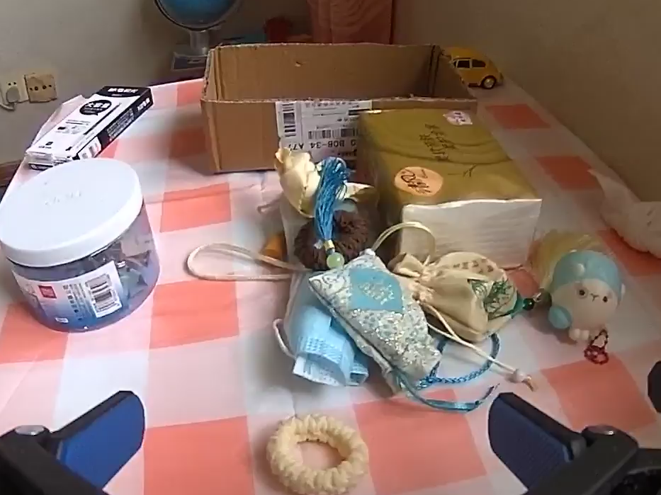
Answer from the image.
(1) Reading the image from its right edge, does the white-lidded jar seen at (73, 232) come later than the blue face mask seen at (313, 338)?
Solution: Yes
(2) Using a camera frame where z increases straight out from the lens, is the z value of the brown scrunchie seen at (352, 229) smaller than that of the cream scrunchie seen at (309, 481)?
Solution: No
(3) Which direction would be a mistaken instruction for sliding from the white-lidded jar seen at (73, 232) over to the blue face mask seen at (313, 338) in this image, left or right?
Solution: Left
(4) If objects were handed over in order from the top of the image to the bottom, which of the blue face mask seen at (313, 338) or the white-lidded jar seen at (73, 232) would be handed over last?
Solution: The blue face mask
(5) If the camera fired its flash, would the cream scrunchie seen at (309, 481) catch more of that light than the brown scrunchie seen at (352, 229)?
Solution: Yes
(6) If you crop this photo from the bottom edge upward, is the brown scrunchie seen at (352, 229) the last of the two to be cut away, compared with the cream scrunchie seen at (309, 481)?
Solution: Yes
